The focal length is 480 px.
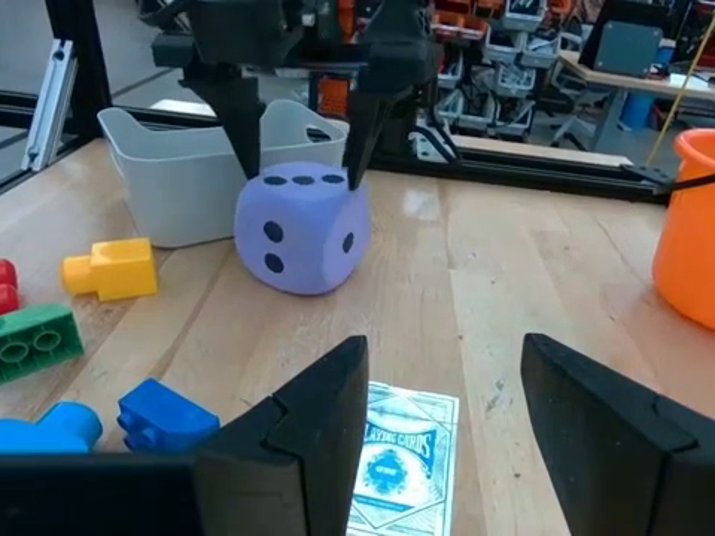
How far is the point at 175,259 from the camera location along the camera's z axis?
15.96 inches

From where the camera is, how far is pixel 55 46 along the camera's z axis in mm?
548

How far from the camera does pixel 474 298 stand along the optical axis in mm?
390

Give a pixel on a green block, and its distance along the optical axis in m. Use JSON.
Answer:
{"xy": [21, 341], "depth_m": 0.285}

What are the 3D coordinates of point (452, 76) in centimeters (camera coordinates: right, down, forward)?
(40.4, -81.3, 201.9)

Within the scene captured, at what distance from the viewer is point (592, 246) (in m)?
0.483

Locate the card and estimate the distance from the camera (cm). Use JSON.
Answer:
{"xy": [398, 453], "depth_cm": 24.1}

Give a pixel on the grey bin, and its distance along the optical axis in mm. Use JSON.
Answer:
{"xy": [203, 166], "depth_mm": 382}

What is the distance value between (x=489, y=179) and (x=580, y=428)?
55.7 centimetres

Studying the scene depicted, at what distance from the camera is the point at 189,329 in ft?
1.103

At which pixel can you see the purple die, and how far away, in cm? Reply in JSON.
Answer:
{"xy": [303, 230], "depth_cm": 34.1}

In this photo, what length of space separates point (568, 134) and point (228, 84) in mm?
3567

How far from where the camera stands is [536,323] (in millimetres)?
369

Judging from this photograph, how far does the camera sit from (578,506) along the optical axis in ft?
0.251

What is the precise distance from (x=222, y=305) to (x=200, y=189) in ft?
0.326

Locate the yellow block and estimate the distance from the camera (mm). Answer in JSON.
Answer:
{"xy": [113, 268], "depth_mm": 344}

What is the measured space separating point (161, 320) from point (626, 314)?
363 millimetres

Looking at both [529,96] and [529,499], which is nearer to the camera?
[529,499]

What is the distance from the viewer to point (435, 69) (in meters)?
0.290

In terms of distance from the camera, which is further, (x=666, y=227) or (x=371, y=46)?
(x=666, y=227)

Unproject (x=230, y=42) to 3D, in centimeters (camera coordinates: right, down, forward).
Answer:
(-6.6, -11.8, 25.8)

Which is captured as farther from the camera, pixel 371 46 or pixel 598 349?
pixel 598 349
